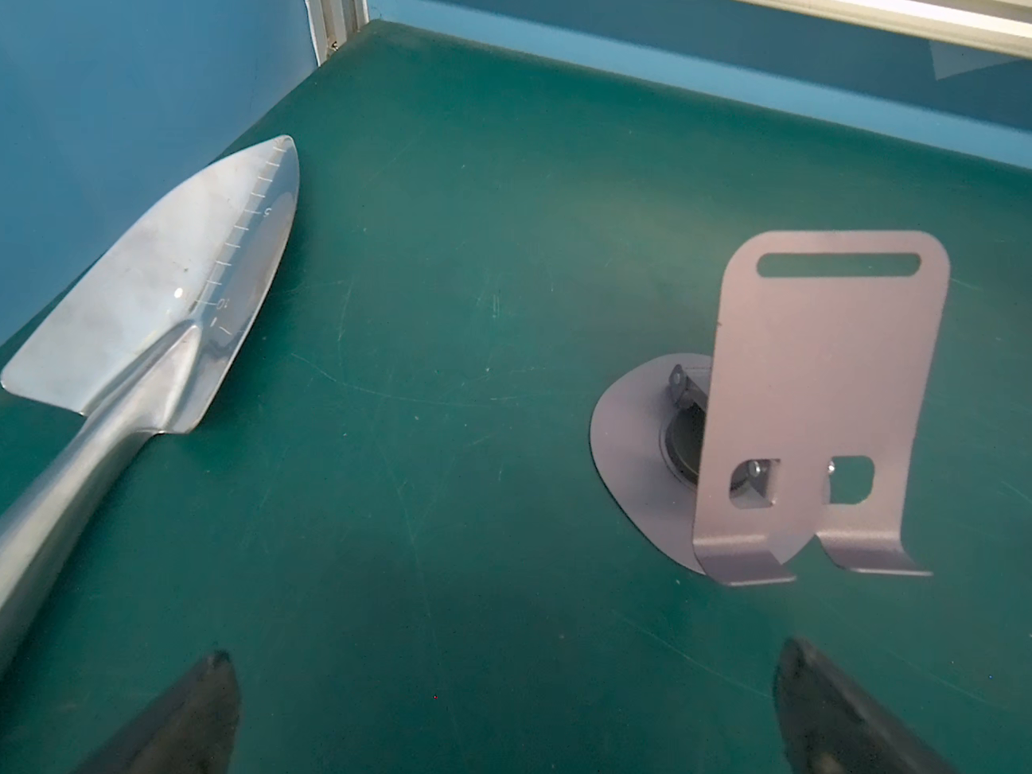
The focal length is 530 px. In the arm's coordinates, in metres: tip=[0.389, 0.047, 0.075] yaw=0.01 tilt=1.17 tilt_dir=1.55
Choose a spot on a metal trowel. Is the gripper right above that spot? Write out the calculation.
Metal trowel: at (129, 353)
Where the gripper would land: (479, 734)
Error right in the image ≈ -0.124 m
Error up in the image ≈ 0.102 m
Image right, in the arm's axes = (cos(yaw), sin(yaw)) = (cos(0.01), sin(0.01)) = (1.000, 0.010)
Image up, in the arm's axes = (-sin(yaw), cos(yaw)) = (-0.010, 1.000)
Move = error right × image right + error up × image up = -0.124 × (1.000, 0.010) + 0.102 × (-0.010, 1.000) = (-0.125, 0.101) m
New position = tip + move = (0.389, 0.047) + (-0.125, 0.101) = (0.264, 0.148) m
Length of the move = √((-0.125)² + 0.101²) = 0.161 m
Lined up (within 0.02 m)? 0.161 ≥ 0.02, so no
